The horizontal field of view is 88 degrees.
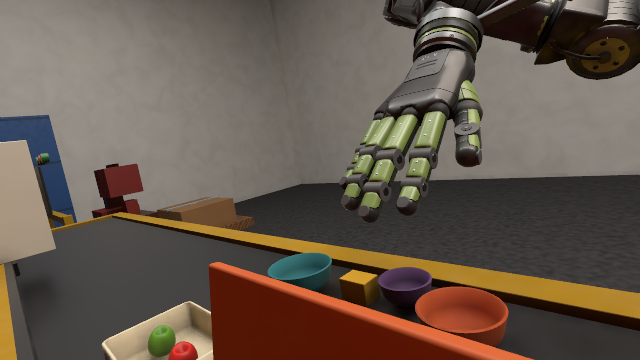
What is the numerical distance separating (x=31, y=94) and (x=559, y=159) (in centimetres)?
759.7

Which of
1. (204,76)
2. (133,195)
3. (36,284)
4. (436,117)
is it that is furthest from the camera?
(204,76)

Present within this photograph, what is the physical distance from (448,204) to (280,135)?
4.883 metres

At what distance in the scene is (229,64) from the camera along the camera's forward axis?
280.68 inches

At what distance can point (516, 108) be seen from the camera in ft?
15.784

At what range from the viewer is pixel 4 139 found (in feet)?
12.455

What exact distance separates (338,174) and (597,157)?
4535mm

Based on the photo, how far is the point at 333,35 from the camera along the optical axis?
6826 mm

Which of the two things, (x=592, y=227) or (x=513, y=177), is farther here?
(x=513, y=177)

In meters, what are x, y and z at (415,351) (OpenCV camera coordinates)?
(0.030, 0.054, 0.105)

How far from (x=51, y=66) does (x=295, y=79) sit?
14.927 feet

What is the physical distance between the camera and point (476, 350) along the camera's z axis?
93 millimetres

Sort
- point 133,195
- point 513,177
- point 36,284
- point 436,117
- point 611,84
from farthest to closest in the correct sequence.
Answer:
point 133,195
point 513,177
point 611,84
point 36,284
point 436,117

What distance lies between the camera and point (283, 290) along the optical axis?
15.3cm

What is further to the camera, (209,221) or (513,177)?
(513,177)

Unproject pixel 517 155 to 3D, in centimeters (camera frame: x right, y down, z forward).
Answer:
(293.8, -36.4, 492.6)

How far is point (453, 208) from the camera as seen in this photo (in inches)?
154.25

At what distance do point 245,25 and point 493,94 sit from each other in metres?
5.397

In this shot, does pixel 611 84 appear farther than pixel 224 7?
No

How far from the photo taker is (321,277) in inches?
20.66

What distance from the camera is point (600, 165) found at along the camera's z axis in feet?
14.056

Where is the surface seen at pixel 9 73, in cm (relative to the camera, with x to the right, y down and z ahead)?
(-439.2, -150.7, 468.5)

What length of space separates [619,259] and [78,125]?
666.4 cm
